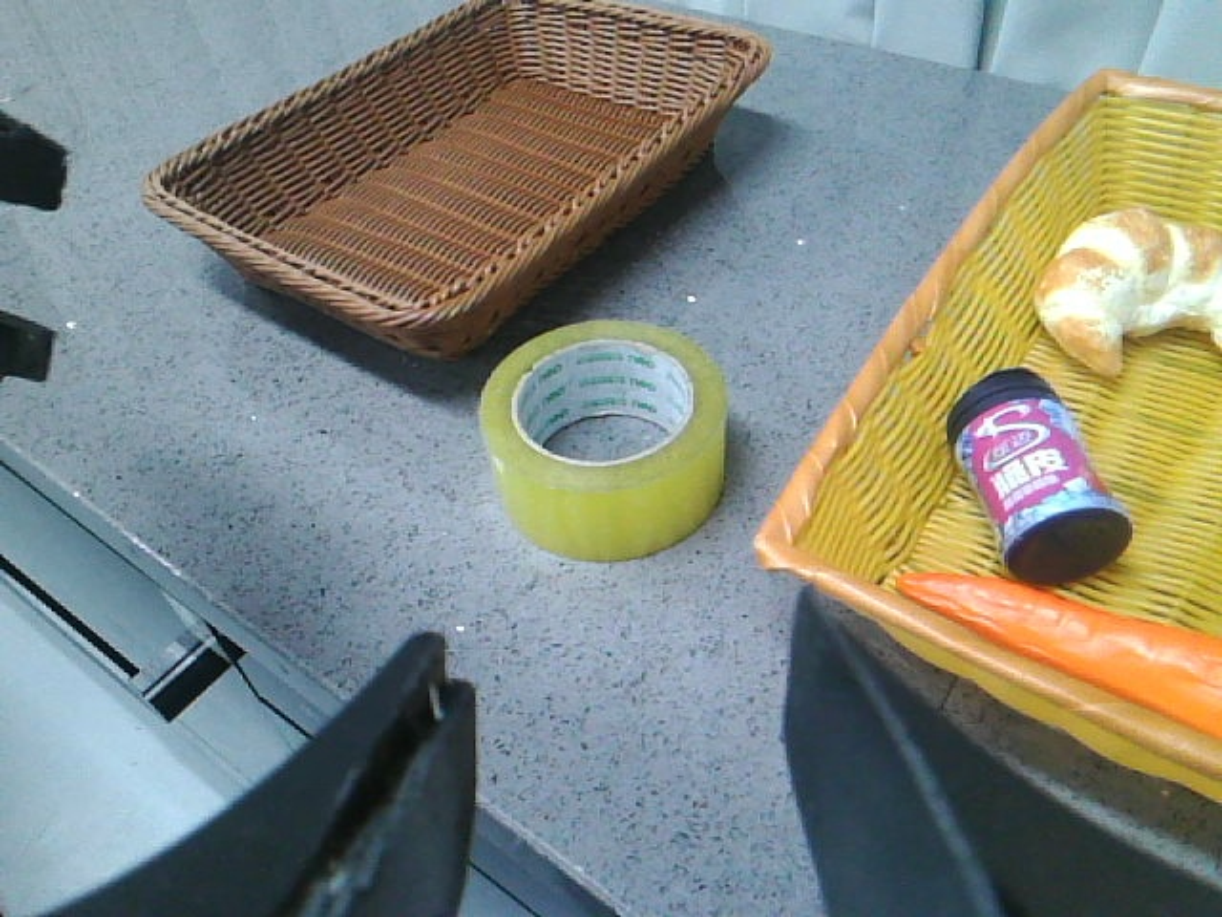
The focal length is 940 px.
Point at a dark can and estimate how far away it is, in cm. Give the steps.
Location: (1016, 440)
Opposite edges: (977, 383), (1087, 576)
Size in pixels = sqrt((1087 - 977)^2 + (576 - 383)^2) = 222 px
Physical size: about 8.7 cm
Distance = focal length * physical size / size in pixels = 940 * 8.7 / 222 = 36.8 cm
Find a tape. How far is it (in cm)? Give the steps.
Location: (625, 507)
Opposite edges: (485, 441), (724, 441)
Size in pixels = 724 - 485 = 239 px
Physical size: about 10.3 cm
Distance = focal length * physical size / size in pixels = 940 * 10.3 / 239 = 40.5 cm
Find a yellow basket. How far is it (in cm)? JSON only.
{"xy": [875, 505], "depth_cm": 37.8}
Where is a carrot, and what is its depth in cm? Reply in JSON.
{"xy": [1165, 667], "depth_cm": 31.5}
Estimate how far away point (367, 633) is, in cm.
39.6
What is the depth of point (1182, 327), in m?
0.462
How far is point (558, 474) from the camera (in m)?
0.388
